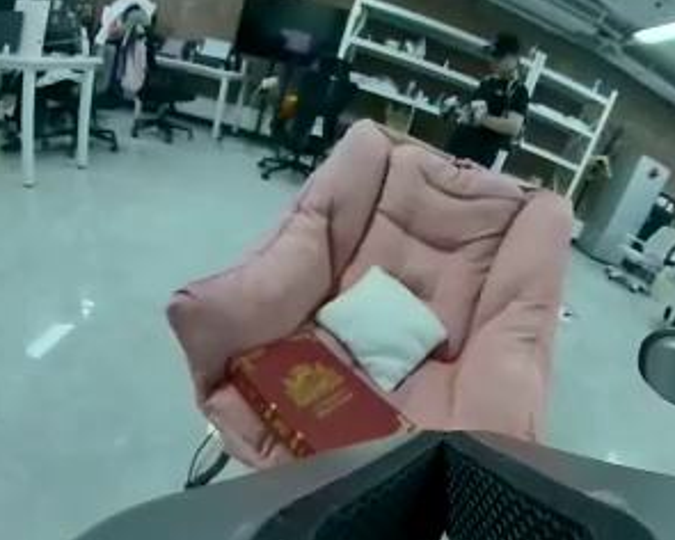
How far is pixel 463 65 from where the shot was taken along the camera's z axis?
3.245 m

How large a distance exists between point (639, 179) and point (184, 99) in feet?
16.731

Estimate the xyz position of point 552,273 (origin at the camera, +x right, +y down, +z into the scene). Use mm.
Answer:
(454, 9, 640)

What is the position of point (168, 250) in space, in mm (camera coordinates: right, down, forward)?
(-863, -95, 1764)

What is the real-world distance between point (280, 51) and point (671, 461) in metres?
4.600

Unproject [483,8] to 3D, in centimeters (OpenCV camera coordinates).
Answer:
(149.4, -302.2, 310.2)

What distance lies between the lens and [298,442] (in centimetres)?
46.3

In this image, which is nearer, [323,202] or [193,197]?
[323,202]

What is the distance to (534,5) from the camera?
274.6cm

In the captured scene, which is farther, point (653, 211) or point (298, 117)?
point (653, 211)

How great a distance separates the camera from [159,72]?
9.935 ft

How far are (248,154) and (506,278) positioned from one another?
324.2 centimetres

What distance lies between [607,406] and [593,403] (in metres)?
0.101

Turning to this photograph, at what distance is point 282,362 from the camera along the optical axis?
0.563m

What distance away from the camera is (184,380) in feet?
3.742

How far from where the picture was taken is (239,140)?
12.344ft

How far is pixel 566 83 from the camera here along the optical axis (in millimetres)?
2749

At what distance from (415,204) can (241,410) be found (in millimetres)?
597

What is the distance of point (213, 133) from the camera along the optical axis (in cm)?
367.1

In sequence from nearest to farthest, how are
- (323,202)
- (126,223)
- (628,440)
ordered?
(323,202), (628,440), (126,223)

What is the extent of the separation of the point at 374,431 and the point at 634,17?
14.281 ft

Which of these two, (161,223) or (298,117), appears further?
(298,117)

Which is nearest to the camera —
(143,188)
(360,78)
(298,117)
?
(143,188)
